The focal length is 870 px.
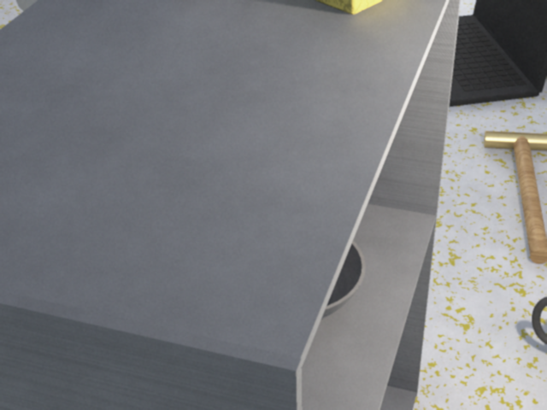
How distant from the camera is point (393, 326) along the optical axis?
0.71m

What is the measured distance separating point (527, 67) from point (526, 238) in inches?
17.47

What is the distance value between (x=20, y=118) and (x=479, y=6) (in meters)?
1.37

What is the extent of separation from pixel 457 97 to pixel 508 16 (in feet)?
0.73

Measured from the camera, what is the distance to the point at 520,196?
1270mm

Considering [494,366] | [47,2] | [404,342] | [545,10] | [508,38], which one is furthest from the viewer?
[508,38]

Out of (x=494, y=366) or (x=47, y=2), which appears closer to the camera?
(x=47, y=2)

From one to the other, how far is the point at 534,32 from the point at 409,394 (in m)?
0.78

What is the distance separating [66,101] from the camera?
513mm

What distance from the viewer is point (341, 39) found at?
56.7 cm

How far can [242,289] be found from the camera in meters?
0.38

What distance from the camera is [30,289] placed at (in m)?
0.38

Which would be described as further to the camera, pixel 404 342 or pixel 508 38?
pixel 508 38

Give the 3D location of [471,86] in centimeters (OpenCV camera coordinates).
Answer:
(34.2, -20.4, 150.3)

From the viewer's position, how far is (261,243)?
15.88 inches

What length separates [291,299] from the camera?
0.37 metres

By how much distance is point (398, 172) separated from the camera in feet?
2.65

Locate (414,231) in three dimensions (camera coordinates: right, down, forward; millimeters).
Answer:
(130, 25, 804)

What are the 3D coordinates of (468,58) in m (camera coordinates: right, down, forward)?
(0.356, -0.267, 1.585)

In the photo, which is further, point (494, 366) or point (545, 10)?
point (545, 10)

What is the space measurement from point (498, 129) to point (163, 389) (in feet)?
3.74

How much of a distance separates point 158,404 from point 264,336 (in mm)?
63

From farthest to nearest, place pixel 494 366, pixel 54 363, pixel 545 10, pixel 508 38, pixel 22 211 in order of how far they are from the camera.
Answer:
pixel 508 38 → pixel 545 10 → pixel 494 366 → pixel 22 211 → pixel 54 363
